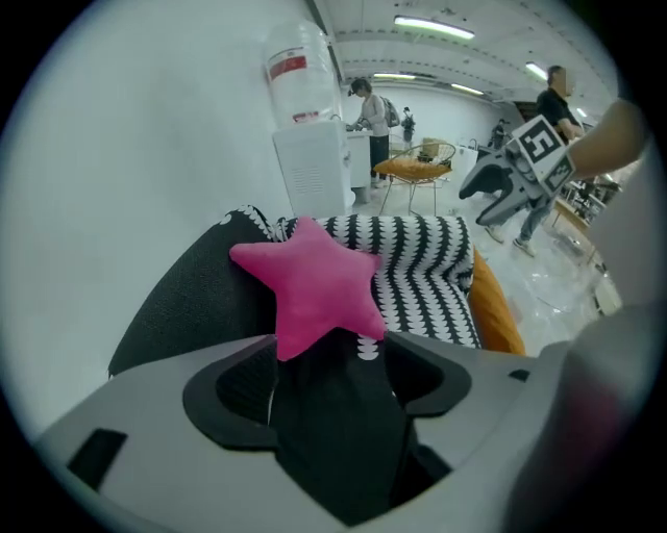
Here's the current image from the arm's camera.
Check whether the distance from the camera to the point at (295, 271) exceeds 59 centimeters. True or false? False
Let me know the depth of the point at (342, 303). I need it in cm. 30.7 centimeters
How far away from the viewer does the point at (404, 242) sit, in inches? 15.8 inches
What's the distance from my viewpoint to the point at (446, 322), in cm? 34.9 centimeters
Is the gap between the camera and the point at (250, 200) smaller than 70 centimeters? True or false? True
